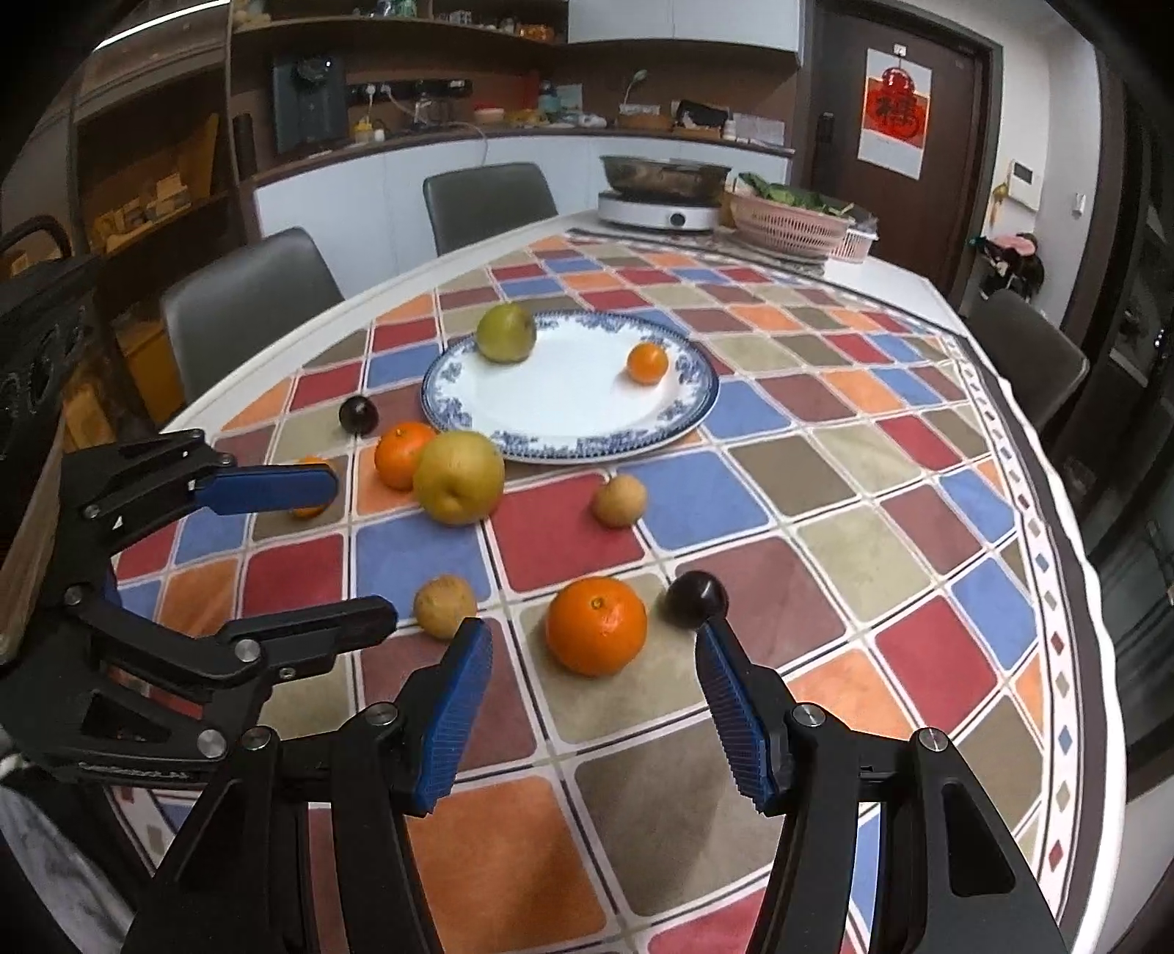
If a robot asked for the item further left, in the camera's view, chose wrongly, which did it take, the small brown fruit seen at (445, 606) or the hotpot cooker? the hotpot cooker
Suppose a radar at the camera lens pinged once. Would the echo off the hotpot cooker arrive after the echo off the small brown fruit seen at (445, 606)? yes
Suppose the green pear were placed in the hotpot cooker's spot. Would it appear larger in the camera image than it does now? no
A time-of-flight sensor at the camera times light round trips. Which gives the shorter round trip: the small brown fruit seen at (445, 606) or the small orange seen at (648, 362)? the small brown fruit
